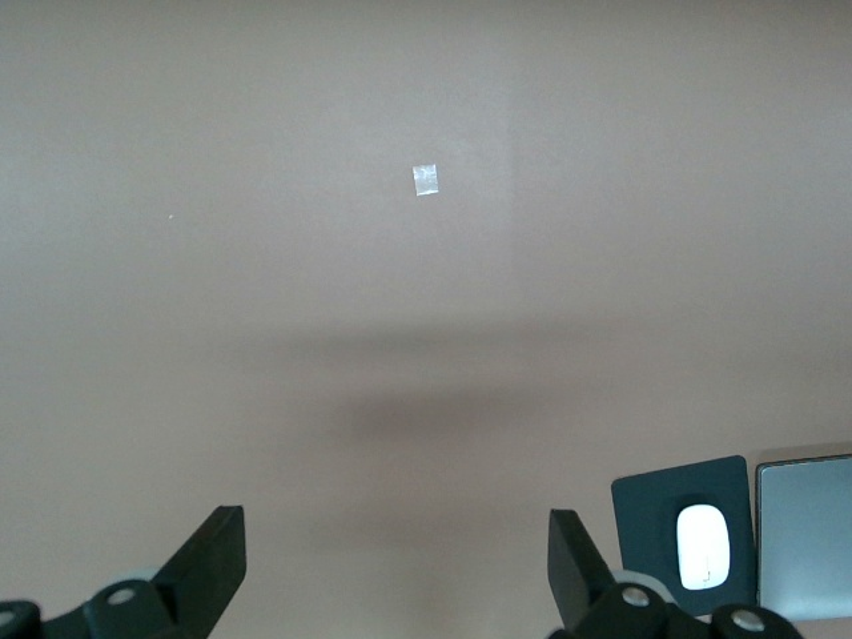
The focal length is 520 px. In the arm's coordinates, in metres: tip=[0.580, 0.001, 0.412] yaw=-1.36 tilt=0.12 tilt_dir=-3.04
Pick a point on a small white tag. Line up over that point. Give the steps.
Small white tag: pixel (424, 173)
Where the gripper would land: (425, 305)
Error right in the image ≈ 0.001 m
Error up in the image ≈ 0.141 m
Image right, in the arm's axes = (cos(yaw), sin(yaw)) = (cos(-1.36), sin(-1.36)) = (0.209, -0.978)
Image up, in the arm's axes = (-sin(yaw), cos(yaw)) = (0.978, 0.209)
Move = error right × image right + error up × image up = 0.001 × (0.209, -0.978) + 0.141 × (0.978, 0.209) = (0.138, 0.028) m
Target = tip + move = (0.580, 0.001) + (0.138, 0.028) = (0.718, 0.029) m
Distance to move = √(0.138² + 0.028²) = 0.141 m
Lined up before the move (within 0.02 m)? 0.141 ≥ 0.02, so no
